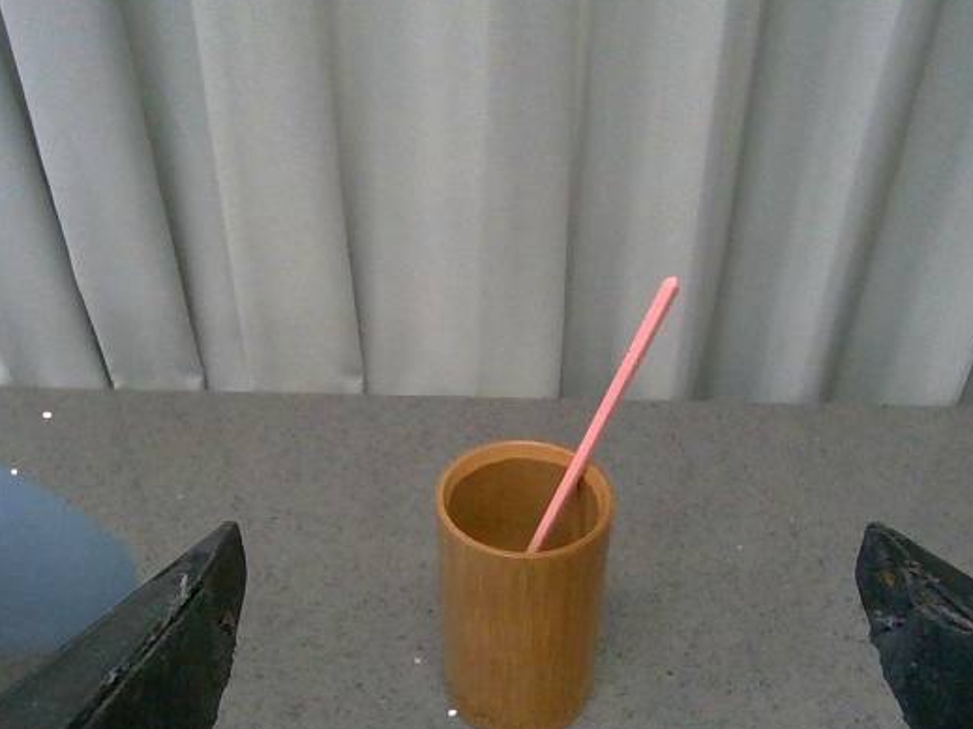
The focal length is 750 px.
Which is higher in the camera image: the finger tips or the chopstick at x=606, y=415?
The chopstick at x=606, y=415
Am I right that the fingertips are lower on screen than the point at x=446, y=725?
No
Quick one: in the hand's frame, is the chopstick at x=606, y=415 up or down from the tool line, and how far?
Down 4.8 inches
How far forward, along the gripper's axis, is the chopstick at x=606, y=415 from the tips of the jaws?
8.6 inches
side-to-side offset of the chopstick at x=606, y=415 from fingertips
Right 2.1 inches
